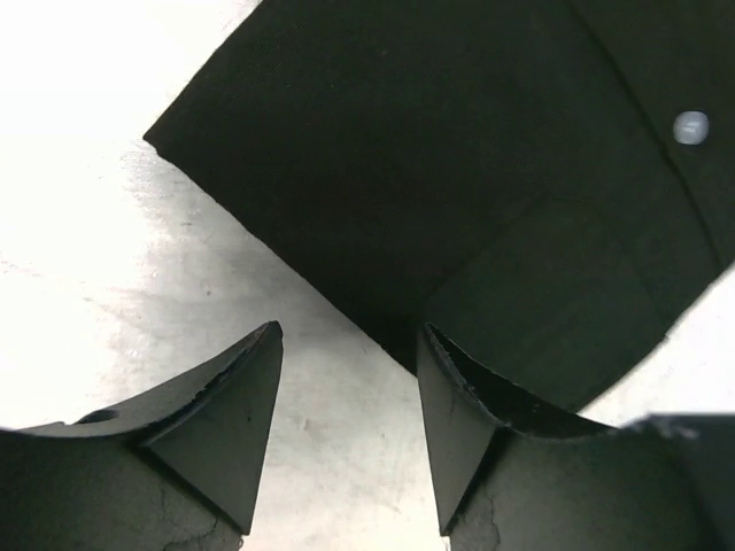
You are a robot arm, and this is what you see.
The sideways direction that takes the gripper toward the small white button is right.
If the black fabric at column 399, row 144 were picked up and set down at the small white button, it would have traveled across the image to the right.
